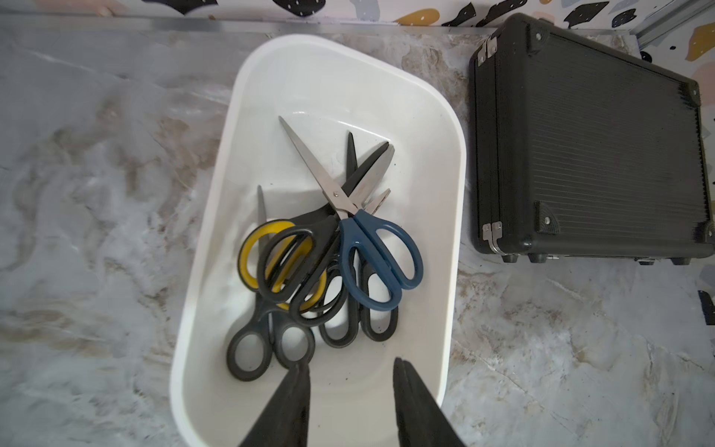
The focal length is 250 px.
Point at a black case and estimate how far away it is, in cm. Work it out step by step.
Location: (589, 176)
Edges: (590, 40), (592, 255)
Size in pixels = sqrt((592 - 590)^2 + (255 - 40)^2) = 215 px
Physical size ≈ 18.8 cm
Depth = focal length * physical size / size in pixels = 250 * 18.8 / 215 = 21.9 cm
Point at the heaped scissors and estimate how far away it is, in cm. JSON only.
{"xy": [361, 225], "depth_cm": 17.8}
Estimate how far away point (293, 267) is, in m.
0.17
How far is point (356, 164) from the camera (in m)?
0.22
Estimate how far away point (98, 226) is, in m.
0.17
